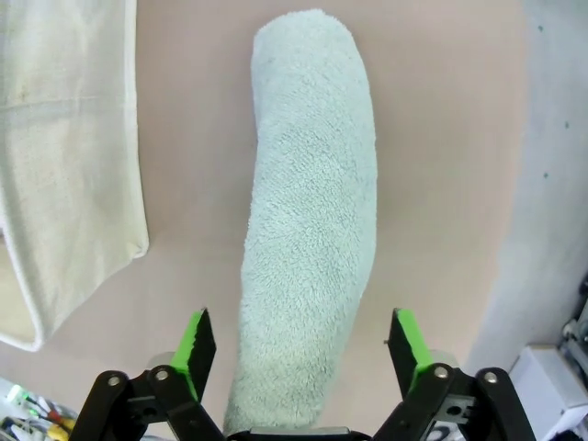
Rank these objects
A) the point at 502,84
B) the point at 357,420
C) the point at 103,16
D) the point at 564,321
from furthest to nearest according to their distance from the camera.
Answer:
the point at 564,321 → the point at 357,420 → the point at 502,84 → the point at 103,16

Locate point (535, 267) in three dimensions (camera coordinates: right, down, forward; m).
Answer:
(1.027, 0.165, 1.157)

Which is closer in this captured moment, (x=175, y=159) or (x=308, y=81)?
(x=308, y=81)

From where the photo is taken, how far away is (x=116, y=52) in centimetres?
20.1

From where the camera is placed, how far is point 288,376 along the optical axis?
0.355ft

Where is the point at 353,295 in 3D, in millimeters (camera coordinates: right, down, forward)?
(23, 26, 128)

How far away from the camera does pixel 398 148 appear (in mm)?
243

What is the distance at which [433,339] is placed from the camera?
1.002 ft

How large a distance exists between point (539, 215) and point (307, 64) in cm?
132.3

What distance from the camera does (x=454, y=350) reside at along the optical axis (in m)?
0.310

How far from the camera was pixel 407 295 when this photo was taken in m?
0.288

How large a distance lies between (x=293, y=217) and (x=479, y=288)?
239 mm

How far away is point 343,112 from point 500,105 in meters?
0.161

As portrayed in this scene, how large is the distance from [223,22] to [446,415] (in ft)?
0.886

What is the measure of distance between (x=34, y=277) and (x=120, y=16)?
0.196m

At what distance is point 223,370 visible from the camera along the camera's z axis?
13.33 inches

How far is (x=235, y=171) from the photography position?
0.257m

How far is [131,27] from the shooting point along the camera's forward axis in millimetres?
210

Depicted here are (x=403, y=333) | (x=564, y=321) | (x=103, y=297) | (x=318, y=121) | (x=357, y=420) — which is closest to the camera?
(x=403, y=333)

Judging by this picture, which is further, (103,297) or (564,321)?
(564,321)

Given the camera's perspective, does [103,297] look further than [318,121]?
Yes

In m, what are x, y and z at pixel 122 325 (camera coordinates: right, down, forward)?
(-0.190, 0.107, 0.327)

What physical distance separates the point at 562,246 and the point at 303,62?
150.1 centimetres
